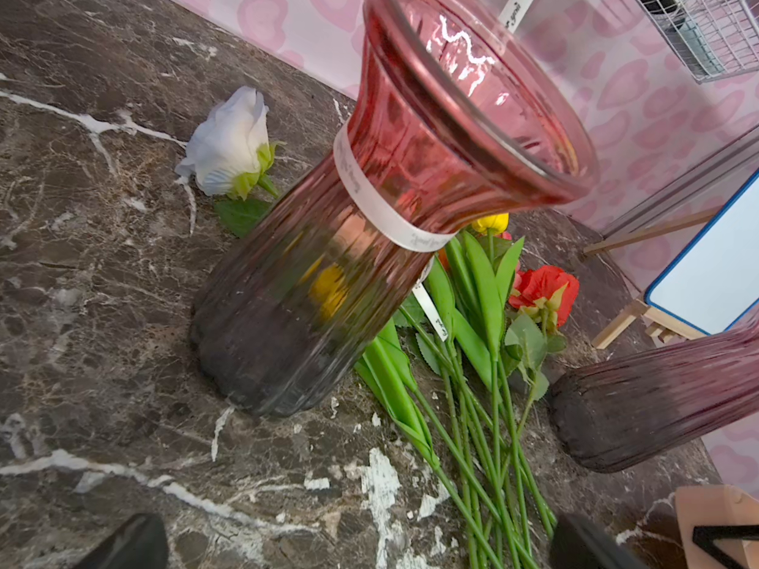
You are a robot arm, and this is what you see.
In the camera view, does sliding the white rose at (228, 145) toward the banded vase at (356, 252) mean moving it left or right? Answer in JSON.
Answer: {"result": "right"}
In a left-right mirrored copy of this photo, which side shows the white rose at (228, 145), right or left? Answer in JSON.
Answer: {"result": "right"}
